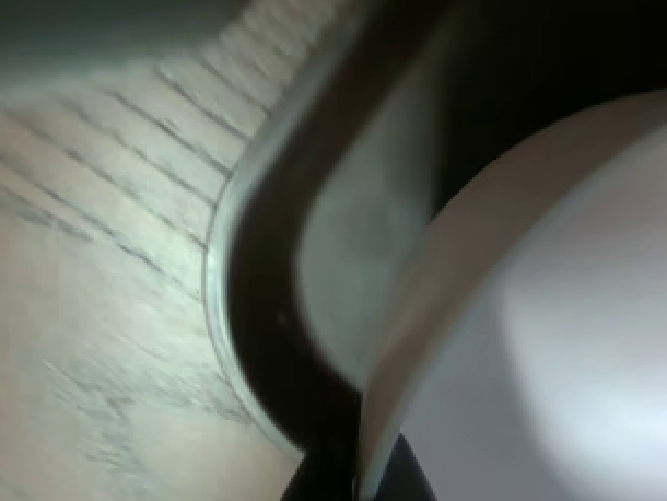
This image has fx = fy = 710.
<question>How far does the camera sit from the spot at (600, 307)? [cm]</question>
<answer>13.8</answer>
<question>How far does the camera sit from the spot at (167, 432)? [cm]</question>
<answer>17.0</answer>
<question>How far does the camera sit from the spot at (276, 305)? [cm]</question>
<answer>15.0</answer>
